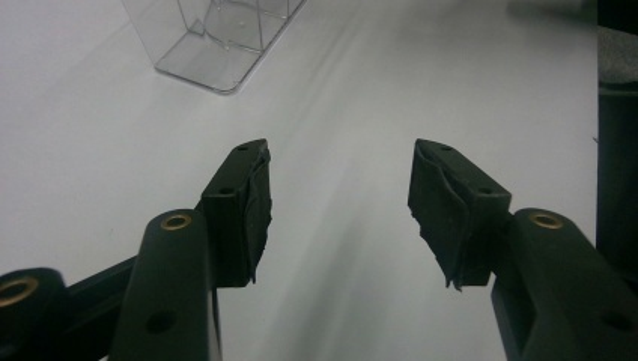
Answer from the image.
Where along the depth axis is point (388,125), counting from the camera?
19.6 centimetres
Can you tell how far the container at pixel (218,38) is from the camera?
21.4 centimetres
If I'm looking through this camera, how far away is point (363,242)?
15.7 centimetres
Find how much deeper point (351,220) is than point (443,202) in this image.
7.5 centimetres
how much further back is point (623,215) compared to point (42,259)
8.6 centimetres
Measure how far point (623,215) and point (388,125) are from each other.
18.9 centimetres
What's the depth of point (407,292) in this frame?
14.6 centimetres
